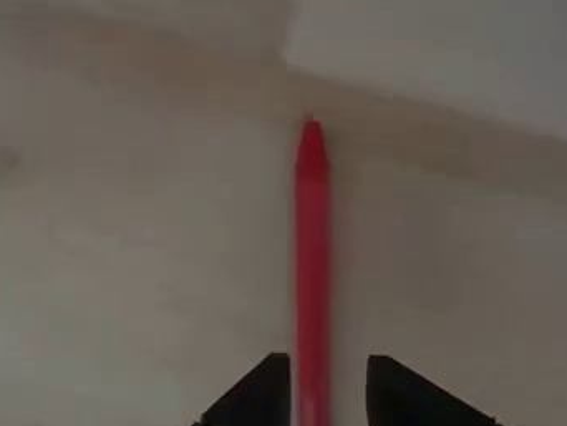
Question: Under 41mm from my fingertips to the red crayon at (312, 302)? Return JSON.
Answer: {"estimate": true}

